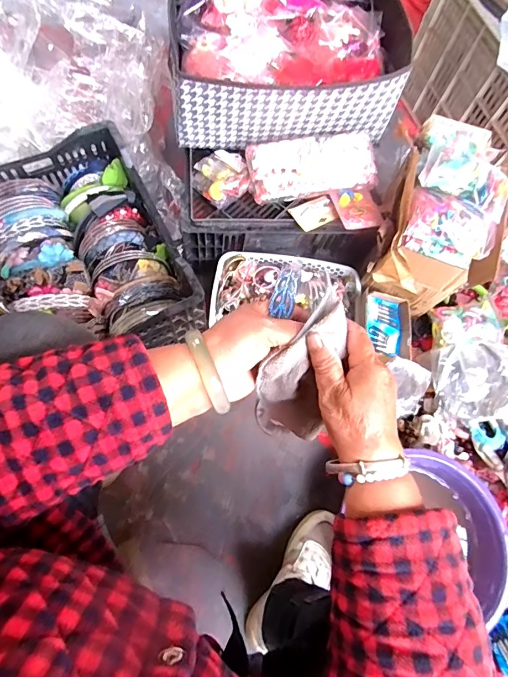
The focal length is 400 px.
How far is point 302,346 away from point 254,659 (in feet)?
1.028

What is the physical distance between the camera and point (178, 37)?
0.673m

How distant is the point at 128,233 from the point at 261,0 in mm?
471

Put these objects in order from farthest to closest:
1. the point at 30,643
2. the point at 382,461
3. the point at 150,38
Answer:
the point at 150,38 → the point at 382,461 → the point at 30,643

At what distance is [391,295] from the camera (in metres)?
0.797

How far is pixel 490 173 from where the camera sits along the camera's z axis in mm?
637

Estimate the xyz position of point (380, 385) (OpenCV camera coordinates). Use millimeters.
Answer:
(98, 36, 311)

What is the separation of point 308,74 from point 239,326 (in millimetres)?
557

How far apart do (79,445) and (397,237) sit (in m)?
0.585

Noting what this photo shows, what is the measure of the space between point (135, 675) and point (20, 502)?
137mm

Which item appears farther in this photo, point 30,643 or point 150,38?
point 150,38

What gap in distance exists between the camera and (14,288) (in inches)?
26.13

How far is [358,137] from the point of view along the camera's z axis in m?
0.719

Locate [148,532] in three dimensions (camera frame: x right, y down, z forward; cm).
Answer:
(-19.2, 35.2, 74.1)

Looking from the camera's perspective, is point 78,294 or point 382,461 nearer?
point 382,461

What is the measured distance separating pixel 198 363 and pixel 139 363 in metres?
0.045

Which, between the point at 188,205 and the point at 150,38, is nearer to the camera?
the point at 188,205

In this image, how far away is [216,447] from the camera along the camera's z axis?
2.598ft

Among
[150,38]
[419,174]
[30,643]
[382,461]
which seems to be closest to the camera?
[30,643]

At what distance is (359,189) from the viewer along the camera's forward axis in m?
0.754

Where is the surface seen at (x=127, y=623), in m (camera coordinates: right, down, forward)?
(-0.074, 0.167, 0.240)

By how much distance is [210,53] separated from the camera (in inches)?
24.91

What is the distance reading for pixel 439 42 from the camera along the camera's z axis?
0.945 meters
